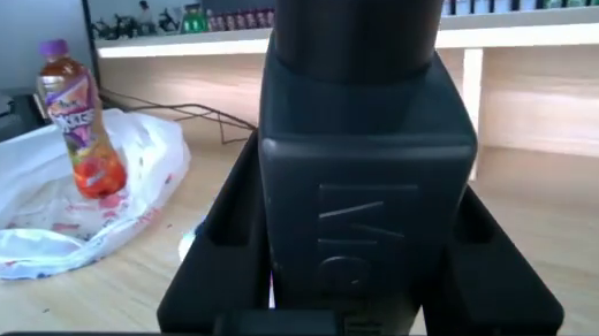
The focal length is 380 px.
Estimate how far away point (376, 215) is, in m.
0.069
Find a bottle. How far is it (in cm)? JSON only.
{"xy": [67, 86], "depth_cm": 48.3}
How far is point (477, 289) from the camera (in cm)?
7.1
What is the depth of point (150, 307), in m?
0.333
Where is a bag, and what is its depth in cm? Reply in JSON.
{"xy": [27, 231], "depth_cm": 41.7}
